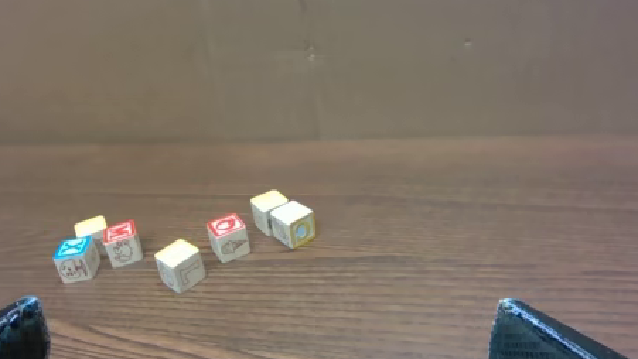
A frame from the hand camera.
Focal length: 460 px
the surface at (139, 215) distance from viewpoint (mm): 518
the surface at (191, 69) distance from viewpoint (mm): 654
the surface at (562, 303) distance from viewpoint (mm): 347
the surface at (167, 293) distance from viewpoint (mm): 393
